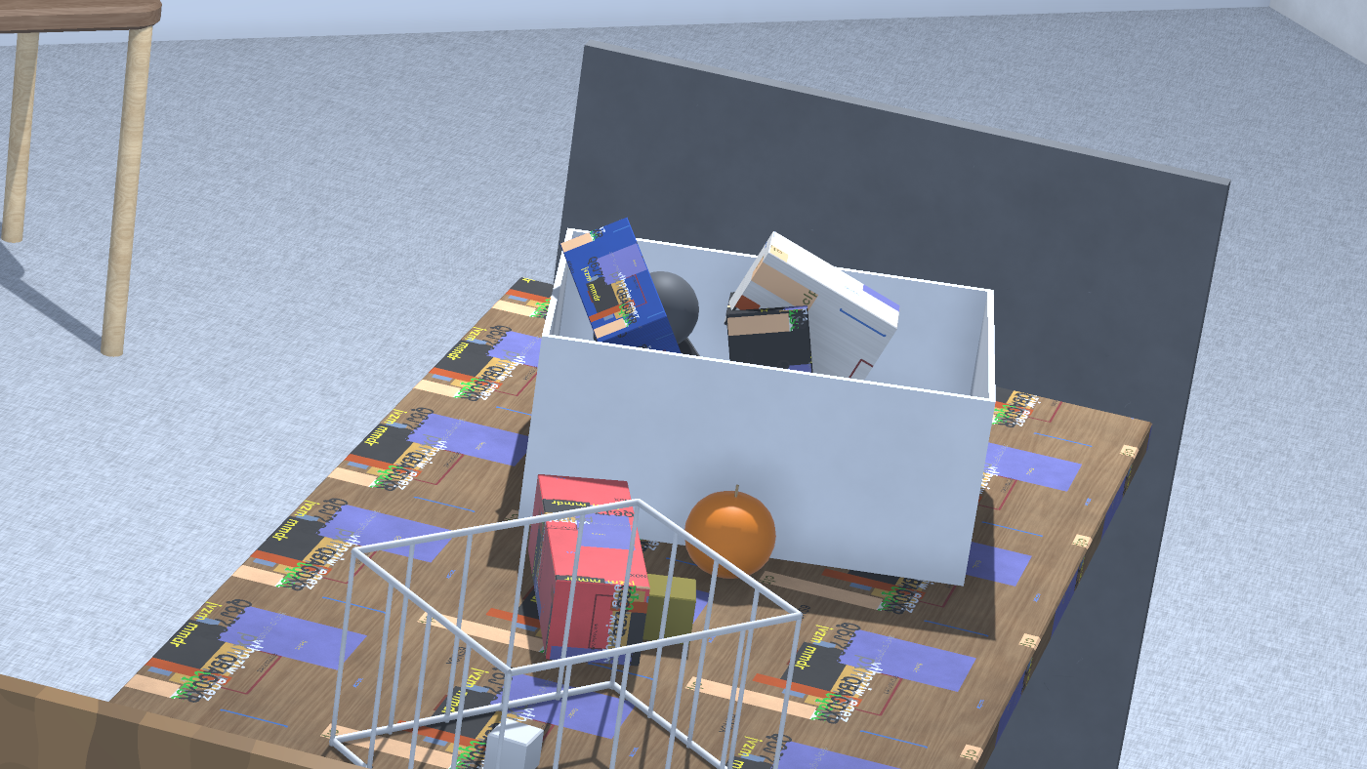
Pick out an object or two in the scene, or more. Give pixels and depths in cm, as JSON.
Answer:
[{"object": "cube", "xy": [676, 607], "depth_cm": 357.6}]

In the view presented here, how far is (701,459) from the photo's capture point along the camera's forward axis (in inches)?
147.10

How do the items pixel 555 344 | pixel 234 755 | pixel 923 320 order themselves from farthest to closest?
pixel 923 320
pixel 555 344
pixel 234 755

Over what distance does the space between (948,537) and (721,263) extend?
1.174 feet

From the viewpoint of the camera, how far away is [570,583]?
138.11 inches

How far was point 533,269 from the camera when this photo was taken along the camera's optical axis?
6005mm

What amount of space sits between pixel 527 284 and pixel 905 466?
65.8cm

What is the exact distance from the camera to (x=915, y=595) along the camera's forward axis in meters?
3.736

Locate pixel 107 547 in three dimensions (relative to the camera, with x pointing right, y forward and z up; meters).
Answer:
(-0.649, 5.037, -0.184)

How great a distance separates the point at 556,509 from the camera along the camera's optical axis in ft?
11.904

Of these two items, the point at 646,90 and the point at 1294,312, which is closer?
the point at 646,90

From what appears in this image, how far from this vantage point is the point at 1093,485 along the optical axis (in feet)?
13.132

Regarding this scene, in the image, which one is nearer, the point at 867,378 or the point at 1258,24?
the point at 867,378

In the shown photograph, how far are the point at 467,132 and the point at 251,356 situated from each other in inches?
37.85

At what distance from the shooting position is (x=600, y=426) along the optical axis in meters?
3.731

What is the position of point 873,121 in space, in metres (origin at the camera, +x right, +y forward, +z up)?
(0.183, 4.311, 0.254)

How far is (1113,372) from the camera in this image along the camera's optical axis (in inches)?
170.50

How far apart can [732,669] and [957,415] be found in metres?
0.313
